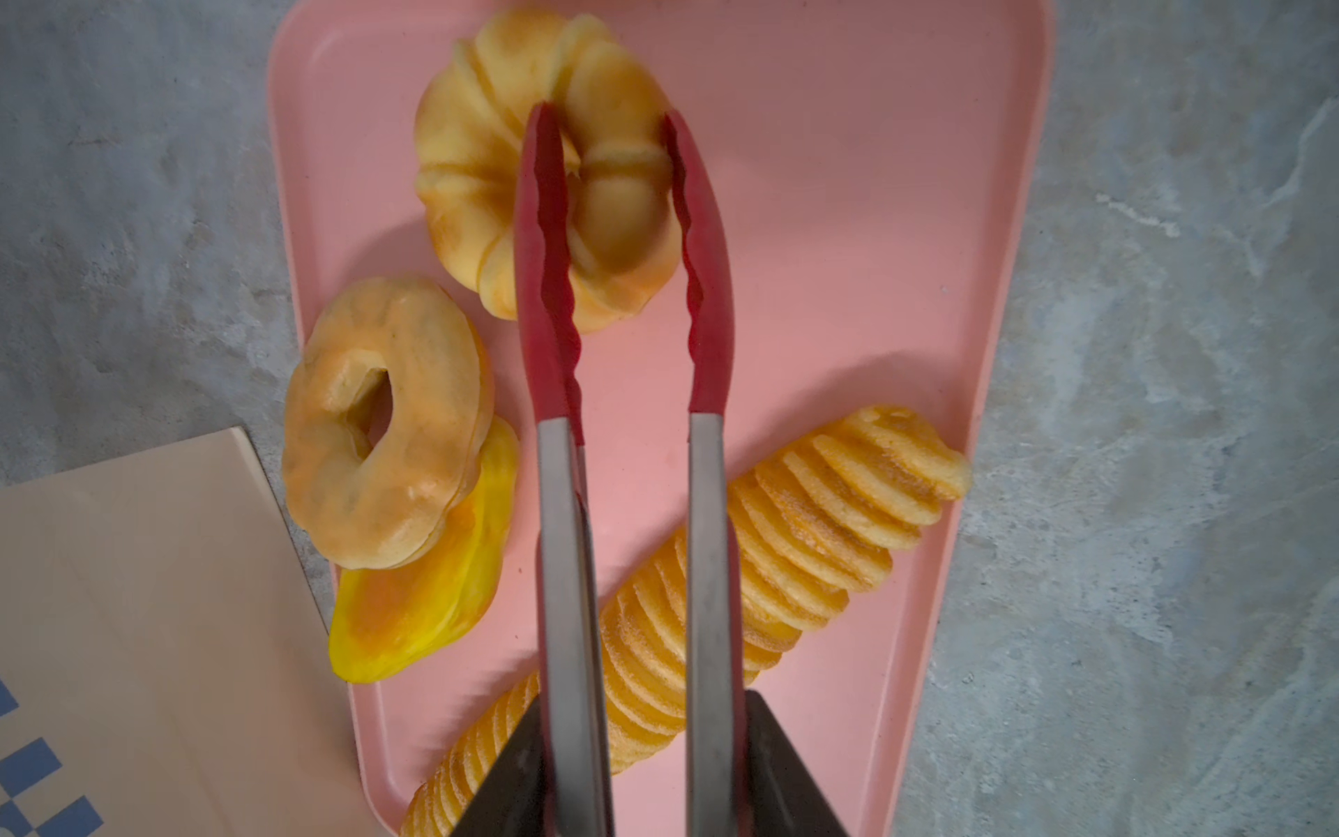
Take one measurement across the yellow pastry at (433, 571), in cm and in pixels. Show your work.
Actual size: about 10.8 cm
Edge pixels: (334, 671), (512, 493)
Size in the image = sqrt((512 - 334)^2 + (671 - 493)^2) = 252 px
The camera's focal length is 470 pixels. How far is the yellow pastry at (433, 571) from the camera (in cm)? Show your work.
Distance from the camera = focal length * actual size / size in the image = 470 * 10.8 / 252 = 20.1 cm
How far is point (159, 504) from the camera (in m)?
0.199
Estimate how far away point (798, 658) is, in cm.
20.5
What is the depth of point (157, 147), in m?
0.212
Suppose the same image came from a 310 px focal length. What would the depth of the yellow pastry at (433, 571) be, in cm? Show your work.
Distance from the camera = focal length * actual size / size in the image = 310 * 10.8 / 252 = 13.3 cm
